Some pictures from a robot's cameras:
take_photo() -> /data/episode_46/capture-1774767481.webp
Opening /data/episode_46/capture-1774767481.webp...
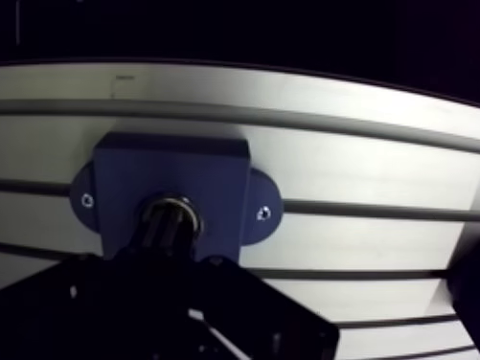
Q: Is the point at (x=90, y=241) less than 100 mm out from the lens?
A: No
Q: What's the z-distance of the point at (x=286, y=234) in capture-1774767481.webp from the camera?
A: Approx. 217 mm
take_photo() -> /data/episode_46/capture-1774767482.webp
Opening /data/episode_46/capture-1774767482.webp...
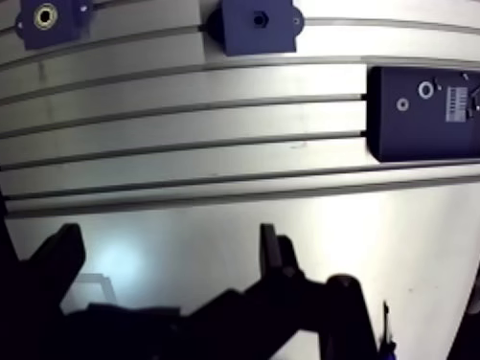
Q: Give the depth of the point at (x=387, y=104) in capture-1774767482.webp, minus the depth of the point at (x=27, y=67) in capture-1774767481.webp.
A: 284 mm
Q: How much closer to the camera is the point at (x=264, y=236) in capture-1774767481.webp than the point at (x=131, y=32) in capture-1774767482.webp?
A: 218 mm
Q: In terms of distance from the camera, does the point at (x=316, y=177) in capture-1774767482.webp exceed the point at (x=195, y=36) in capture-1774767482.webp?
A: Yes
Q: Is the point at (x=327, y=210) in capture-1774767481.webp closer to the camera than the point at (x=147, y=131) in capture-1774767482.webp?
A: Yes
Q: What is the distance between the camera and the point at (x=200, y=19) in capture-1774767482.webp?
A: Approx. 418 mm
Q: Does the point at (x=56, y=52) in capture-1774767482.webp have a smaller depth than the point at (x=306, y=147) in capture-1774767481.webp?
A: No
